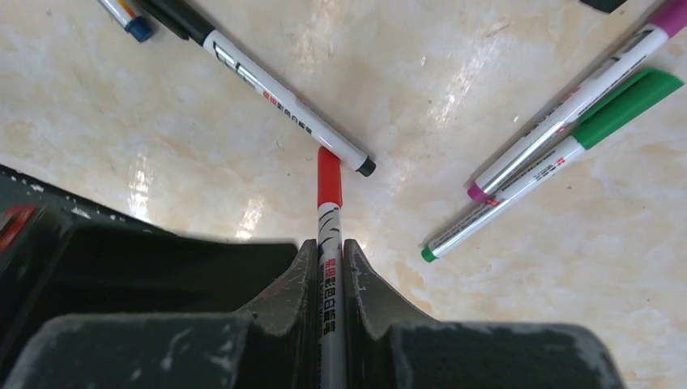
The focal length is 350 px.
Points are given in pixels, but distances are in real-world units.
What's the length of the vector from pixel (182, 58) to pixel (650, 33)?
0.203 meters
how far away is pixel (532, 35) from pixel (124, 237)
Estimated: 0.182 meters.
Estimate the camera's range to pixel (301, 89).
That's 0.173 meters.
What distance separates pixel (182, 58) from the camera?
Around 0.171 meters.
